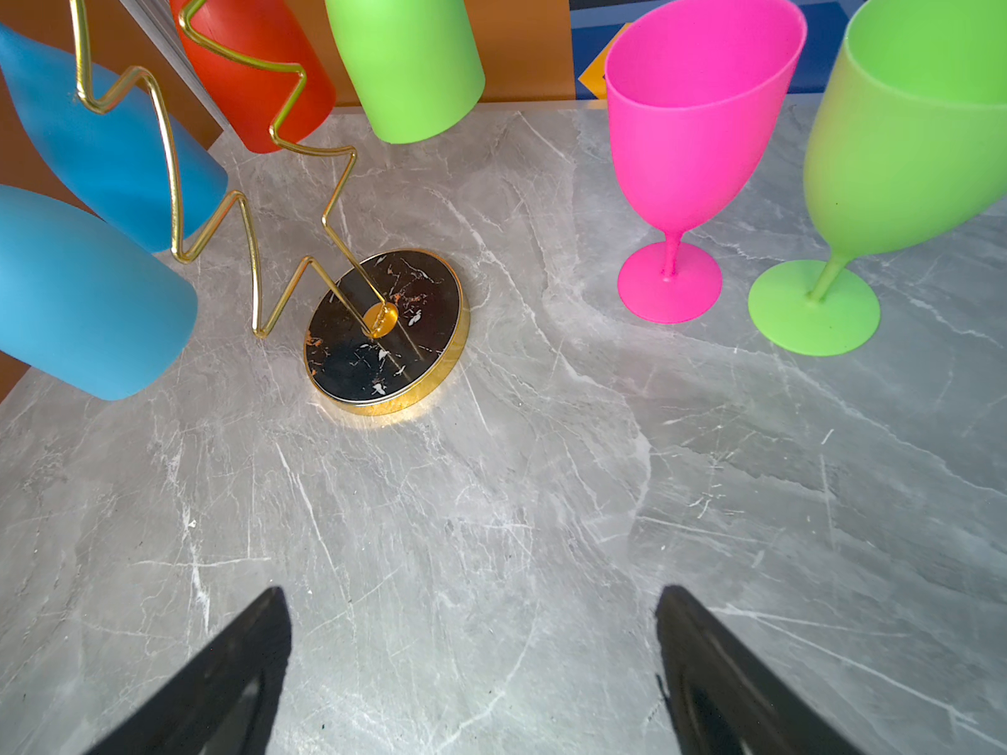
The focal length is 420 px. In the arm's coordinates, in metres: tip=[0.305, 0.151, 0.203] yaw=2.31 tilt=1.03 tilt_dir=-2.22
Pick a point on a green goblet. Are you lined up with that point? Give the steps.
Green goblet: pixel (904, 174)
Spot straight below the gripper: (561, 623)
Gap right in the picture ≈ 0.168 m
Gap up in the picture ≈ 0.143 m
Picture right, in the arm's axes = (cos(yaw), sin(yaw)) = (cos(2.31), sin(2.31)) = (-0.674, 0.739)
Picture up, in the arm's axes = (-sin(yaw), cos(yaw)) = (-0.739, -0.674)
Move = gap right × picture right + gap up × picture up = 0.168 × (-0.674, 0.739) + 0.143 × (-0.739, -0.674) = (-0.219, 0.028) m
Target = tip + move = (0.305, 0.151) + (-0.219, 0.028) = (0.086, 0.179) m
Length of the move = √((-0.219)² + 0.028²) = 0.221 m
Lined up (within 0.02 m)? 0.221 ≥ 0.02, so no
